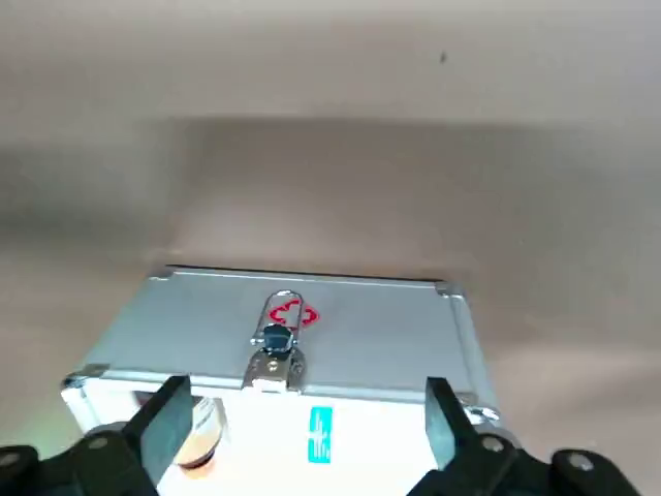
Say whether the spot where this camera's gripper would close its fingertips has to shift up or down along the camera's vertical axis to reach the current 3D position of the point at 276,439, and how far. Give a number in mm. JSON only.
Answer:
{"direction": "down", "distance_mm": 64}

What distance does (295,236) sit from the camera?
11.87 inches

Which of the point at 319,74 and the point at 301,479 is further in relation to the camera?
the point at 301,479

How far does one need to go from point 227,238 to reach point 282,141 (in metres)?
0.09

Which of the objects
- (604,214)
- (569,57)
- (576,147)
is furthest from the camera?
(604,214)

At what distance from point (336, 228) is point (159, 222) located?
13.5 centimetres

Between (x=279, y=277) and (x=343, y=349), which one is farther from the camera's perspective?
(x=279, y=277)

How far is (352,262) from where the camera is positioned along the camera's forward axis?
1.017 feet

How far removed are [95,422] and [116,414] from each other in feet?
0.06

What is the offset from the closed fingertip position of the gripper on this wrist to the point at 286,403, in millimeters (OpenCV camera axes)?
(-17, 32, 65)

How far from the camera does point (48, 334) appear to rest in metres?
0.39

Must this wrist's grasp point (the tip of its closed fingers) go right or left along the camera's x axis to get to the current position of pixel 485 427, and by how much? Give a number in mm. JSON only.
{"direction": "right", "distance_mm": 51}

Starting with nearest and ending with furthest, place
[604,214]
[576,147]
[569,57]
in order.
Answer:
[569,57] < [576,147] < [604,214]

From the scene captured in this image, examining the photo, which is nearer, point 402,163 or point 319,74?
point 319,74

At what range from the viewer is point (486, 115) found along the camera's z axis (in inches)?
9.53

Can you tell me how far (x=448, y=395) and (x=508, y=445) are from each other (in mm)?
28

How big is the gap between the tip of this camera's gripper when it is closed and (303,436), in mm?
101

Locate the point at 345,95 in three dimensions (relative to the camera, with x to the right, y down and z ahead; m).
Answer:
(0.008, -0.096, 0.243)

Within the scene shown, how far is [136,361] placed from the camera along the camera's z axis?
0.778 feet

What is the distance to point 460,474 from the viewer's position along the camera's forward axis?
0.08 metres

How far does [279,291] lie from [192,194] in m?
0.10

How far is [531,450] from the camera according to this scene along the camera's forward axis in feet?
1.37

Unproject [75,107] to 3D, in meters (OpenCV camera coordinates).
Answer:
(-0.169, -0.096, 0.262)

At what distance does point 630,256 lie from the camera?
0.28m

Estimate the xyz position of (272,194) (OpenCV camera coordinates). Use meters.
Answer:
(-0.043, -0.042, 0.284)

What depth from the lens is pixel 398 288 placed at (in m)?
0.30

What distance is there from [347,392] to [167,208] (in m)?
0.19
